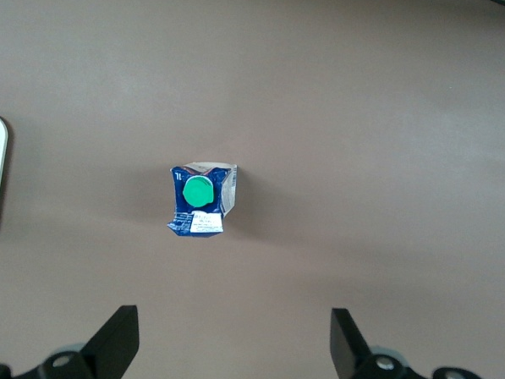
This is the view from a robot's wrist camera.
If I wanted my jaws lined up with the green cap, how far would I slide sideways? In m, please. Just the number. Use signs: + is right.
-0.053
How far does the TCP still need to travel forward to reach the level of the green cap? In m, please. Just the number.
0.195
